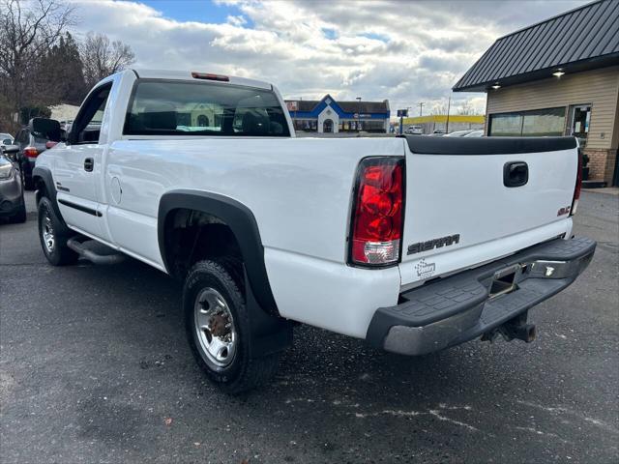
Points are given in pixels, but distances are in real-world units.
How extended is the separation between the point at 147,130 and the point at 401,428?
3.05 m

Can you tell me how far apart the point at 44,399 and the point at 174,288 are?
2173 millimetres

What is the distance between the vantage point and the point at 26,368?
328 cm

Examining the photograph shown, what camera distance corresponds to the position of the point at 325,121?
50.8 metres

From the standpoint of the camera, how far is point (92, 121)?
181 inches

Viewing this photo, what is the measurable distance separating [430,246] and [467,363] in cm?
158

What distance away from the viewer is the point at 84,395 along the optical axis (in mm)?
2945

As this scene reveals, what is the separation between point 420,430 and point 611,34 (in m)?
14.5

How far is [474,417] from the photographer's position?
2783 mm

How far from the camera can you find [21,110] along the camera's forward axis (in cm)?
3083

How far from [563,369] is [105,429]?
9.96 feet

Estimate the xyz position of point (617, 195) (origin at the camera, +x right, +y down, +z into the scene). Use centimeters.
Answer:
(847, -100, 1287)

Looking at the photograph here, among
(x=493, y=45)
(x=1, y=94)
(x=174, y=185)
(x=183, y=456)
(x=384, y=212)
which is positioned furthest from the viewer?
(x=1, y=94)

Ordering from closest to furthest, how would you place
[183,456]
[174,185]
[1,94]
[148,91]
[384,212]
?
[384,212], [183,456], [174,185], [148,91], [1,94]

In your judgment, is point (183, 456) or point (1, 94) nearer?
point (183, 456)

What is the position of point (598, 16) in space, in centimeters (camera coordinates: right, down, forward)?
(859, -640, 1392)

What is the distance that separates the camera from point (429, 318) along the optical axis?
2018mm

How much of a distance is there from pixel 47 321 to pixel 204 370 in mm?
1930

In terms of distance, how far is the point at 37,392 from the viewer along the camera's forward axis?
2.97 metres

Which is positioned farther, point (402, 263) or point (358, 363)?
point (358, 363)

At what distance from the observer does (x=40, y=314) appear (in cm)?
424

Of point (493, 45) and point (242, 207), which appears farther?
point (493, 45)

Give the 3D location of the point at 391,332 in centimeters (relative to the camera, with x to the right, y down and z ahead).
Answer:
(35, 43, 202)
